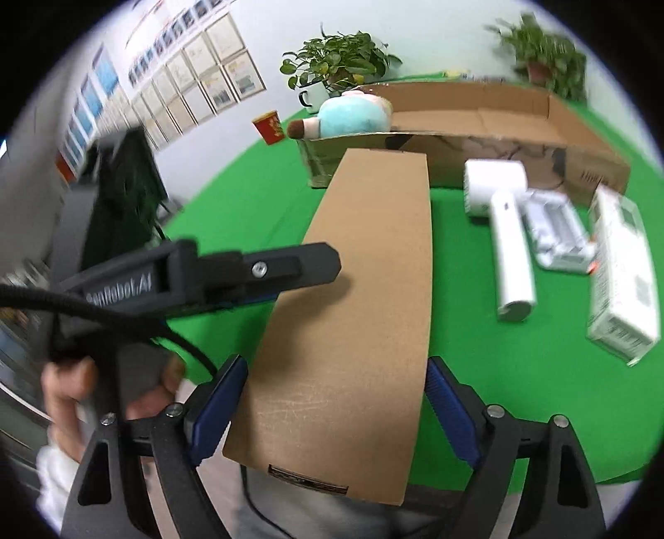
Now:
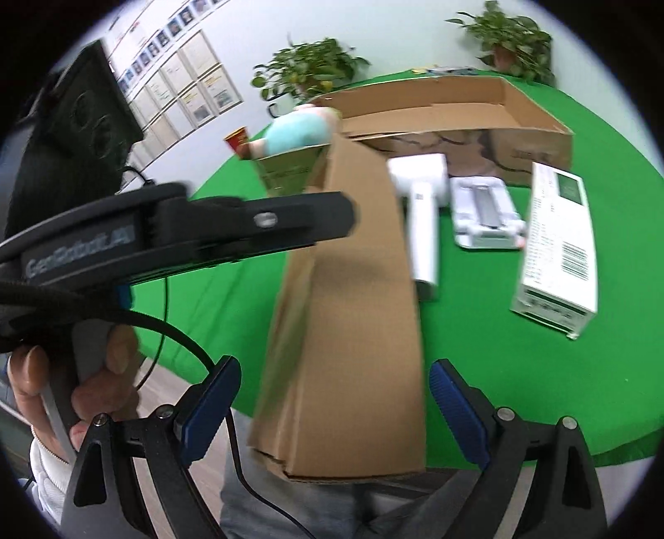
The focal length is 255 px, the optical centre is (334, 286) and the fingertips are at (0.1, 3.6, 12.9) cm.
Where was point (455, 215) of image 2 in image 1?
[534, 231]
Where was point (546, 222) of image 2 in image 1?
[618, 249]
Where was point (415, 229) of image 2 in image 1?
[501, 241]
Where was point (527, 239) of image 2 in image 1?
[605, 266]
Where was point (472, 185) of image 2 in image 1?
[544, 201]
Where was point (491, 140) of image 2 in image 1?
[565, 159]
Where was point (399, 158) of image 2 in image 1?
[475, 160]
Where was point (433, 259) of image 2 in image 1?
[532, 278]
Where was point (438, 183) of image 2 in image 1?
[518, 195]
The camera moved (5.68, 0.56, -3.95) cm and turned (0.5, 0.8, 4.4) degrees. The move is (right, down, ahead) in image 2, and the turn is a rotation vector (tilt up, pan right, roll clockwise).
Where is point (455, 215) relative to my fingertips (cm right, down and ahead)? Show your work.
In image 1: (534, 231)
Lens distortion: too large to triangulate
Estimated depth ≈ 21.2 cm
Right of the camera ≈ 11.3 cm
Down from the camera ≈ -6.6 cm
Offset = (right, down, depth) - fingertips = (11.3, -6.6, 21.2) - (0.1, 3.6, 12.9) = (11.2, -10.2, 8.3) cm
Between the fingers? no
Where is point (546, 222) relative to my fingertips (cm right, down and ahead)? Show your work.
In image 1: (618, 249)
Lens distortion: too large to triangulate
Estimated depth ≈ 14.3 cm
Right of the camera ≈ 16.7 cm
Down from the camera ≈ -5.0 cm
Offset = (right, down, depth) - fingertips = (16.7, -5.0, 14.3) - (0.1, 3.6, 12.9) = (16.6, -8.6, 1.4) cm
Between the fingers? no
